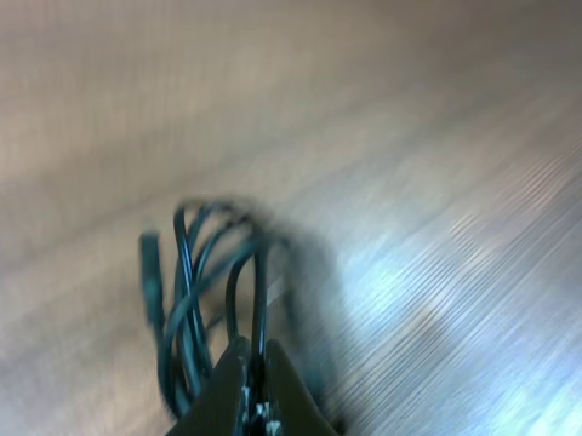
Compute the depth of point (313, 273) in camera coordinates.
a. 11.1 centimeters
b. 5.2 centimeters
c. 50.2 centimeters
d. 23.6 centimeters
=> d
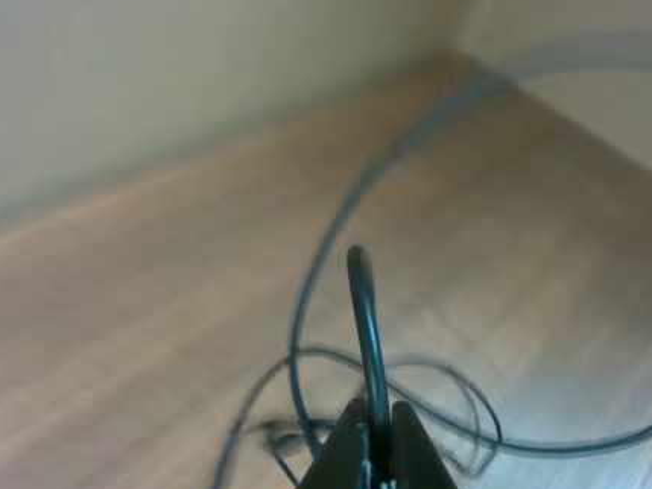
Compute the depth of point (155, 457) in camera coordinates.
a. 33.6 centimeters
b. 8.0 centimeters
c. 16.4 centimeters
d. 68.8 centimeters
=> a
